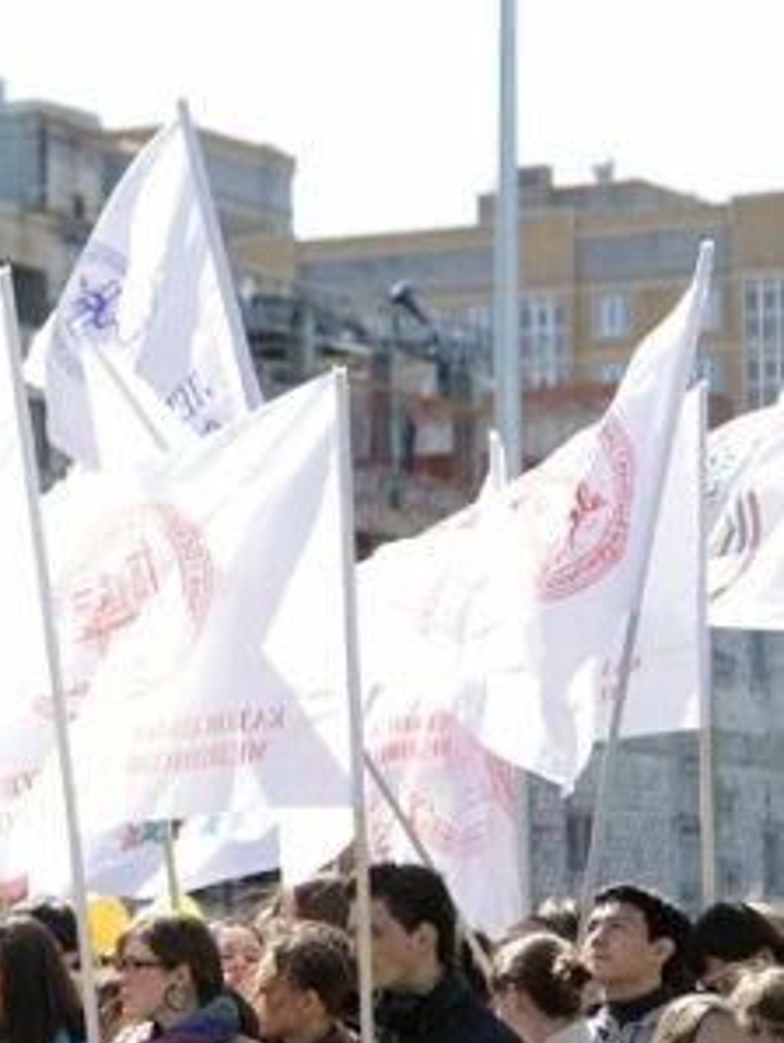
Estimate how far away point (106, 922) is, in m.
17.812
